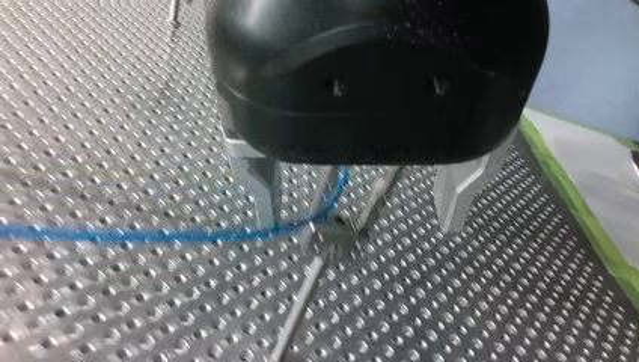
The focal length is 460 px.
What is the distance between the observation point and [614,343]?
417 mm

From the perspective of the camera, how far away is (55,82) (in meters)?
0.442

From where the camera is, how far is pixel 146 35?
579 millimetres

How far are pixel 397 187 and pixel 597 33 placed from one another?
59.8 cm

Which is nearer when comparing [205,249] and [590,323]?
[205,249]

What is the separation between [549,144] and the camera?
76.7 centimetres

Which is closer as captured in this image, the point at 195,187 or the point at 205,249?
the point at 205,249

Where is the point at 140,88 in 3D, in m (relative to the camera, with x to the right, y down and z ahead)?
(-0.194, -0.113, 0.484)

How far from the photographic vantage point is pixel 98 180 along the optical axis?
364mm

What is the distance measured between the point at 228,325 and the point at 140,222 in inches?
4.23

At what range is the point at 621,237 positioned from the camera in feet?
1.957

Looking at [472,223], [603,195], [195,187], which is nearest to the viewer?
[195,187]

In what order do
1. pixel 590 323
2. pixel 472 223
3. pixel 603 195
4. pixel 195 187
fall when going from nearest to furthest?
pixel 195 187, pixel 590 323, pixel 472 223, pixel 603 195

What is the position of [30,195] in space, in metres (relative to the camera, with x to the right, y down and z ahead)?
(-0.211, 0.000, 0.330)

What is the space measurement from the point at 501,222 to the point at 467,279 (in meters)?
0.126

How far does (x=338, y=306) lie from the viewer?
0.345m

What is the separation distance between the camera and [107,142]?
401 mm

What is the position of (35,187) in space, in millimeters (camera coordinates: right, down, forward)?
(-212, -5, 337)

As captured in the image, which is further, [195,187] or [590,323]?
[590,323]

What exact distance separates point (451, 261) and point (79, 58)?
0.437m

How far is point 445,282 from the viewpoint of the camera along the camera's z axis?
1.331ft

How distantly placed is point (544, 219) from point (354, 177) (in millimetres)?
244

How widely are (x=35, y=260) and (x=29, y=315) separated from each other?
0.139 ft
